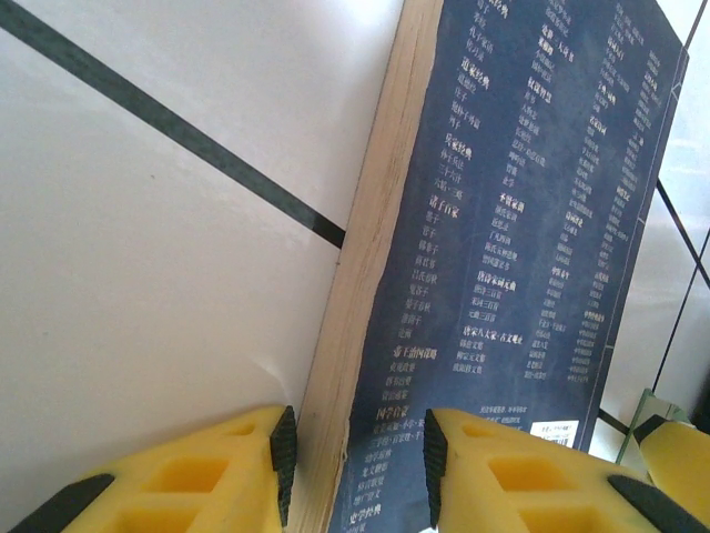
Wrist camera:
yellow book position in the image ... yellow book not visible
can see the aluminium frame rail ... no
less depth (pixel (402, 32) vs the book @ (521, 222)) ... pixel (402, 32)
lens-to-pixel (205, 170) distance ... 3.0 in
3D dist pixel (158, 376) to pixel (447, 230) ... 2.6 in
